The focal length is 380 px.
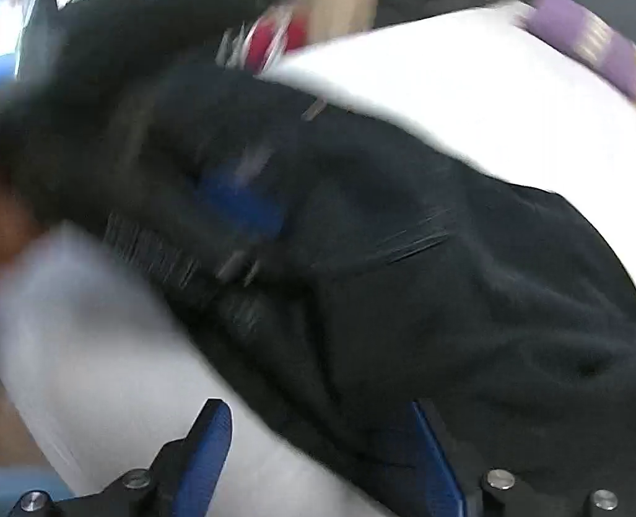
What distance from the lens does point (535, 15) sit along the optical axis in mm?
817

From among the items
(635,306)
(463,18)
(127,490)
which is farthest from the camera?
(463,18)

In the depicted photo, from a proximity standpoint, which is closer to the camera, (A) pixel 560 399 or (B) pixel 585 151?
(A) pixel 560 399

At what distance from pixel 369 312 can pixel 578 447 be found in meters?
0.134

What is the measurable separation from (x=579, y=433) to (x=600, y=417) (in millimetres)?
19

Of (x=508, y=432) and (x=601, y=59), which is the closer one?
(x=508, y=432)

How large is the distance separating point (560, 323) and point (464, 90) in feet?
1.217

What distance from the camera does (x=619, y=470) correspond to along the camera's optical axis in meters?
0.136

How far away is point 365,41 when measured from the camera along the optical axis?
0.484m

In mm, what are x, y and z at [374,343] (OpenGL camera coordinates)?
(25, -38, -164)

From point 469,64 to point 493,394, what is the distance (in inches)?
21.38

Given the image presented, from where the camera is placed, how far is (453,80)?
45.3cm

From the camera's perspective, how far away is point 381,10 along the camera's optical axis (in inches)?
63.29

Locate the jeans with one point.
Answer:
(441, 280)

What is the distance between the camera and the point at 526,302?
0.179 metres

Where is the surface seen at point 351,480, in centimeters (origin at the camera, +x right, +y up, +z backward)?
(1.4, -9.1, -13.7)

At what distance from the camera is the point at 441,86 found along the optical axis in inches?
16.95

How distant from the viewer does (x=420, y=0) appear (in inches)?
57.06
